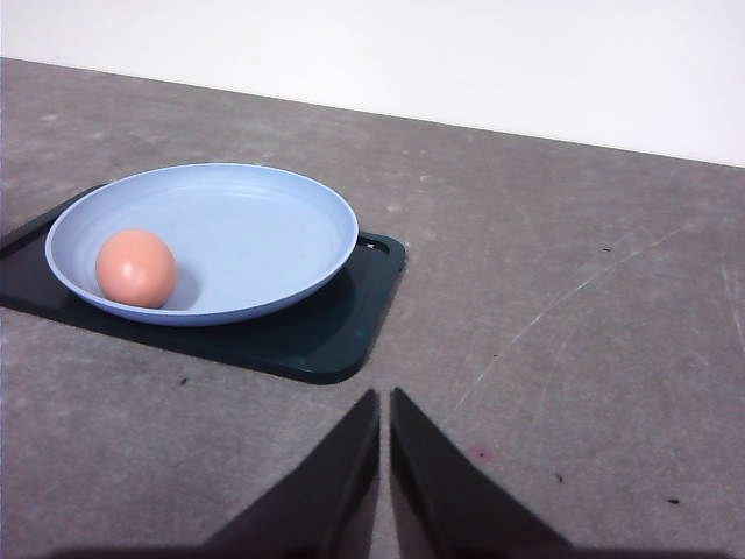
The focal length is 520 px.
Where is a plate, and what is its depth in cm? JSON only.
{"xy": [257, 235], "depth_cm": 39.3}
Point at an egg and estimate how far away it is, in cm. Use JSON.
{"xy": [135, 264], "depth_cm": 29.4}
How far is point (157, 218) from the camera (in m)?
0.395
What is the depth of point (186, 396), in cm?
27.2
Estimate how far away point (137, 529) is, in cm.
21.3
